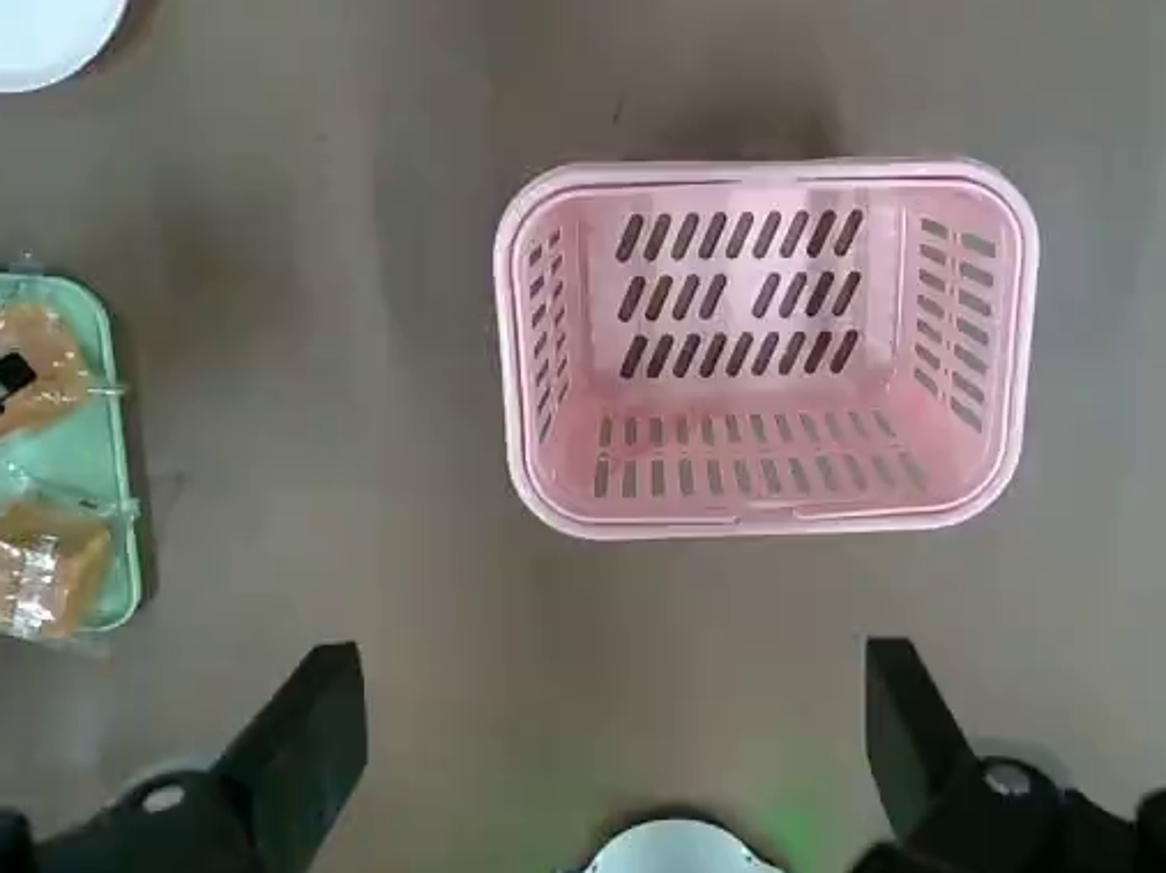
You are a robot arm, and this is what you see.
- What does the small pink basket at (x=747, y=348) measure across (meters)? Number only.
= 0.19
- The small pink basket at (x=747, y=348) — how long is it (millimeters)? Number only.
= 274
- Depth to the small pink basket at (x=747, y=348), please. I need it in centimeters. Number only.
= 62
